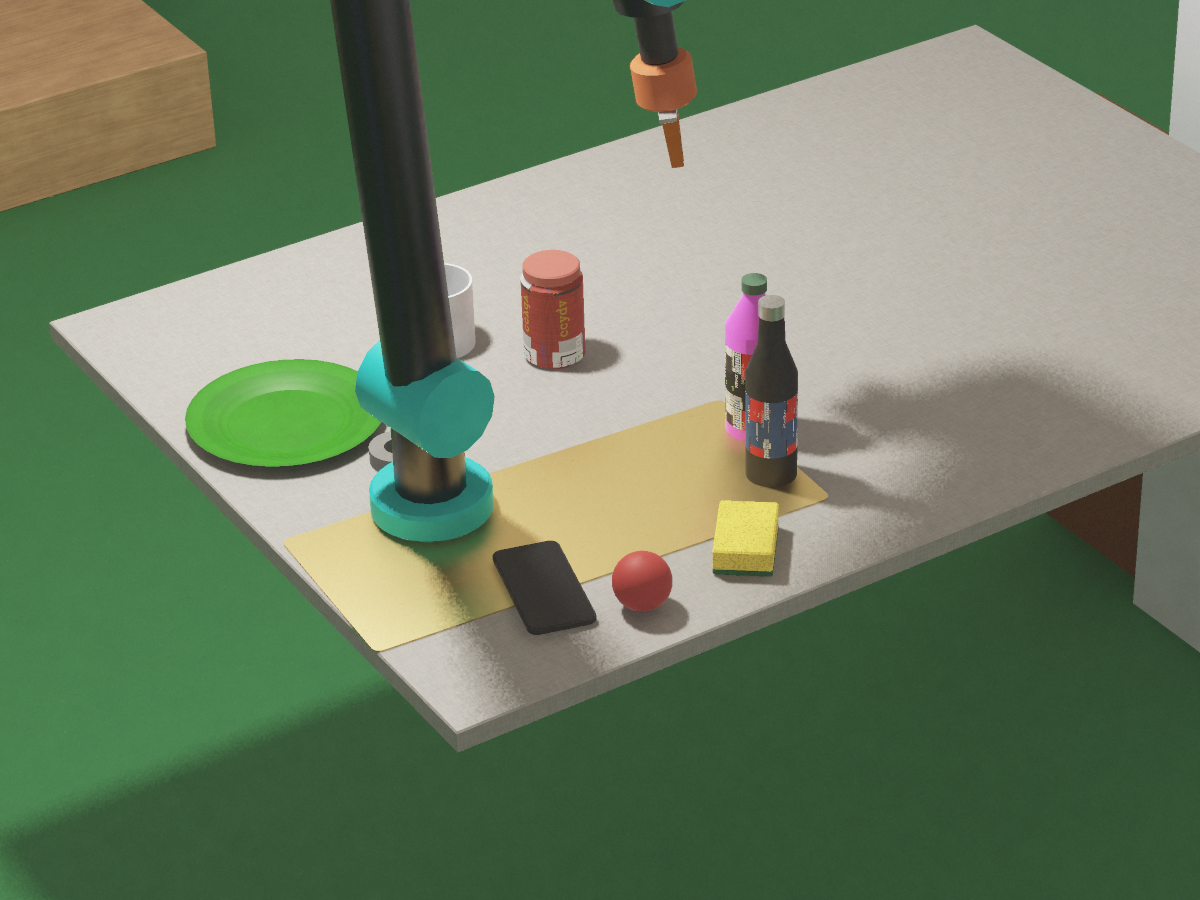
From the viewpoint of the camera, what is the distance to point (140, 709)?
16.167 ft

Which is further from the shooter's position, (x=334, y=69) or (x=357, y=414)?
(x=334, y=69)

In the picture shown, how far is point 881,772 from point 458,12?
2.69m

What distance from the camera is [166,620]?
5118 millimetres

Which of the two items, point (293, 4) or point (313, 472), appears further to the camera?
point (293, 4)

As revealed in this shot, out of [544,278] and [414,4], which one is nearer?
[544,278]

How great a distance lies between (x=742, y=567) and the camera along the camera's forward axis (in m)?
3.61

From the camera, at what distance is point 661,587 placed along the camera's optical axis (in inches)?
139.27

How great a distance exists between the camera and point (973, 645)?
500.7 centimetres

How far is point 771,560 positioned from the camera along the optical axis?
11.827 feet

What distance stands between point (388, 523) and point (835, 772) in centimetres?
127.3

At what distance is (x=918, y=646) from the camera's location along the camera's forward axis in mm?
5009

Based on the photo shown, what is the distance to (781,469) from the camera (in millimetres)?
3755

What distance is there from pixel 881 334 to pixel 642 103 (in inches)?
20.35

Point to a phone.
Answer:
(544, 587)

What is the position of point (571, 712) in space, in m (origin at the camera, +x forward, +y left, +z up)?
(4.893, 0.043, -0.394)

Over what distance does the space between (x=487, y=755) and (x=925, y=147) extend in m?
1.11

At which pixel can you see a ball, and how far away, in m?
(642, 581), 3.530 m

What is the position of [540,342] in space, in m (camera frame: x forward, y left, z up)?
(3.977, 0.072, 0.131)
